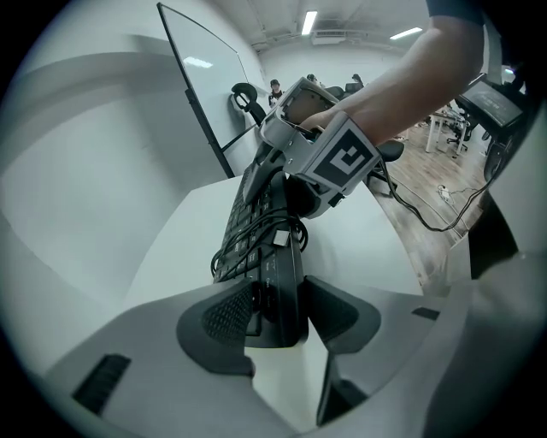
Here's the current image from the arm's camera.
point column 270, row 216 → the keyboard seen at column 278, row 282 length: 6.8 cm.
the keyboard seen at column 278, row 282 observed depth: 10.6 cm.
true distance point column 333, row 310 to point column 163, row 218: 73.0 cm.
